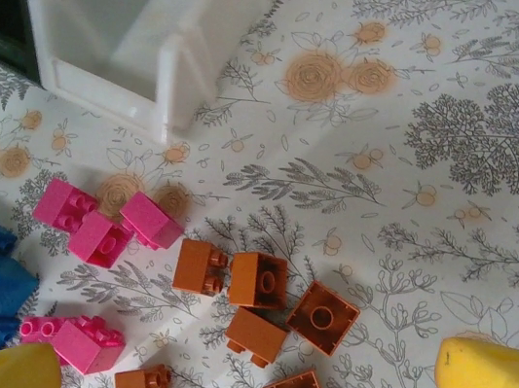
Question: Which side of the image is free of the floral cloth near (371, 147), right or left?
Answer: Left

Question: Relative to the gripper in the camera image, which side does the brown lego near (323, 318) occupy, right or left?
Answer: Right

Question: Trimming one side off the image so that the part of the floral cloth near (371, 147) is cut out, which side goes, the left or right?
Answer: Right

